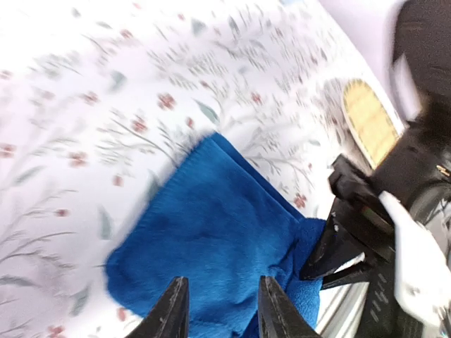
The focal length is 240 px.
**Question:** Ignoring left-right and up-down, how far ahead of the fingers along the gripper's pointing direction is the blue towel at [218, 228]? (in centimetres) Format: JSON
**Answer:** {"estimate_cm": 8.2}

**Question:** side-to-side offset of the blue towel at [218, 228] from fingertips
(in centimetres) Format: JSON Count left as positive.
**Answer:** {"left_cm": 0.4}

